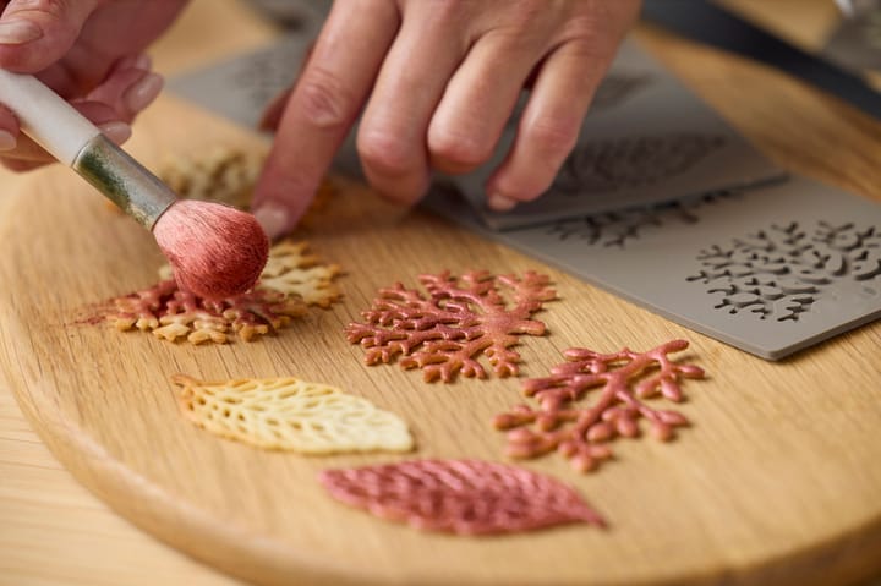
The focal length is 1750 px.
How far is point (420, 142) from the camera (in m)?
0.497
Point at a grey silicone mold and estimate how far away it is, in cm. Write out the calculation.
Location: (634, 149)
Edge pixels: (465, 193), (729, 127)
Apparent span = √((729 - 465)² + (193 - 127)²) = 272 px
Actual span ≈ 8.6 cm
Depth = focal length × actual span / apparent span = 1750 × 8.6 / 272 = 55.3 cm
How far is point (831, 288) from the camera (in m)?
0.468
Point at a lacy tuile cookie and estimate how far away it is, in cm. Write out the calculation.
Location: (459, 497)
Edge pixels: (319, 480), (603, 521)
Apparent span = √((603 - 319)² + (521 - 480)²) = 287 px
Actual span ≈ 6.5 cm
Depth = focal length × actual span / apparent span = 1750 × 6.5 / 287 = 39.6 cm
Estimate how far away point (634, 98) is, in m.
0.598
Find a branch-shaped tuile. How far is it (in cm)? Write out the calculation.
Location: (608, 406)
Edge pixels: (508, 436), (701, 370)
Apparent span = √((701 - 508)² + (436 - 370)²) = 204 px
Actual span ≈ 5.0 cm
Depth = focal length × actual span / apparent span = 1750 × 5.0 / 204 = 42.9 cm
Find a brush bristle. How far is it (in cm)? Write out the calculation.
Location: (212, 247)
Edge pixels: (158, 220), (260, 272)
Apparent span = √((260 - 158)² + (272 - 220)²) = 114 px
Actual span ≈ 2.9 cm
Depth = focal length × actual span / apparent span = 1750 × 2.9 / 114 = 44.5 cm
